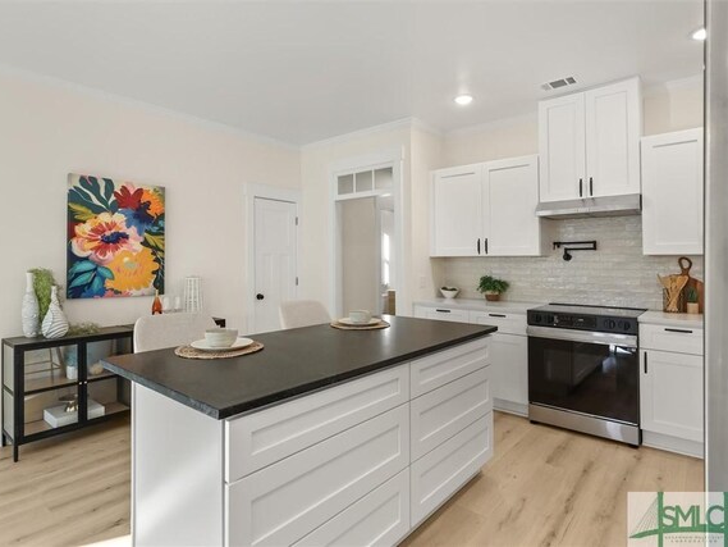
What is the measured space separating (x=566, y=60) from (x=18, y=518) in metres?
4.39

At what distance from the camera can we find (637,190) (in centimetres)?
331

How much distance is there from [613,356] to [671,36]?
2.15m

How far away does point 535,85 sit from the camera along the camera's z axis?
3.51 m

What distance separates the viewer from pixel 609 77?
11.0 ft

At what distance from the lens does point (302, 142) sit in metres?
5.09

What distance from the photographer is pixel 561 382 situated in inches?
132

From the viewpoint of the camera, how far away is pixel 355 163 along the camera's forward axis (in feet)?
15.6

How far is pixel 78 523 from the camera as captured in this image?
211 cm

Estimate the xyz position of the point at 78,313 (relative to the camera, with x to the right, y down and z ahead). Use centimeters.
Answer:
(-229, 32, 332)

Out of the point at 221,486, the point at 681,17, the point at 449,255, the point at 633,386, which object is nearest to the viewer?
the point at 221,486

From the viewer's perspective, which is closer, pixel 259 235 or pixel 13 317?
pixel 13 317

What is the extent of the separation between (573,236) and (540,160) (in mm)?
779

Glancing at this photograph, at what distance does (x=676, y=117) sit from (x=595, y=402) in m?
2.37

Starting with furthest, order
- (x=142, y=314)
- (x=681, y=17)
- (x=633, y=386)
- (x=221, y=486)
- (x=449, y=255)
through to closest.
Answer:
(x=449, y=255) → (x=142, y=314) → (x=633, y=386) → (x=681, y=17) → (x=221, y=486)

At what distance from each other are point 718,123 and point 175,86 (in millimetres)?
3820

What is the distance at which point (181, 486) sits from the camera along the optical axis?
1.40 meters

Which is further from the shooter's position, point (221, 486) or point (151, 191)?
point (151, 191)

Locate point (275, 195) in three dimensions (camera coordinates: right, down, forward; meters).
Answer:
(-1.04, -0.92, 4.94)

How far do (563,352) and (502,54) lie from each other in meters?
2.24

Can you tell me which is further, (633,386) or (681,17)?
(633,386)

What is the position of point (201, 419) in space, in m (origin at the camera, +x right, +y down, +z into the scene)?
(-0.51, 0.45, 1.30)

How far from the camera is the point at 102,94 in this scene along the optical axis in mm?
3465
